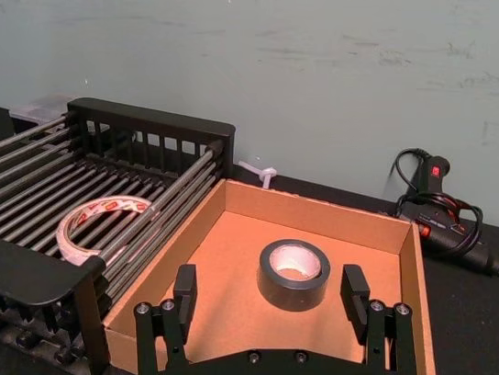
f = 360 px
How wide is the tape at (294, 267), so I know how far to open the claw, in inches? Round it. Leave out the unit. 2
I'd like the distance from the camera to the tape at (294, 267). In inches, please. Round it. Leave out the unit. 13
